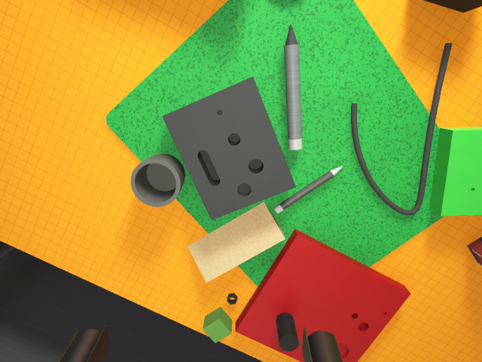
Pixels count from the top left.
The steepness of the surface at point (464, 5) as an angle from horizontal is 90°.
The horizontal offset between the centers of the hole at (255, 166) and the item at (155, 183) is 11 centimeters.
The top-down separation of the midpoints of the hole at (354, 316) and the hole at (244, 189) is 23 centimeters.
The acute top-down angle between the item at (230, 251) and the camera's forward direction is 56°.
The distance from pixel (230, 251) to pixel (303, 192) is 12 centimeters.
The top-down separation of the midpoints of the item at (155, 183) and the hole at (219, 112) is 11 centimeters.
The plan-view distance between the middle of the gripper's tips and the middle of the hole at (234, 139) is 4 centimeters.
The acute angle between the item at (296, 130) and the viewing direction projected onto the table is 6°.
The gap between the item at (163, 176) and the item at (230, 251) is 7 centimeters.
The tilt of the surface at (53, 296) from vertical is 0°.
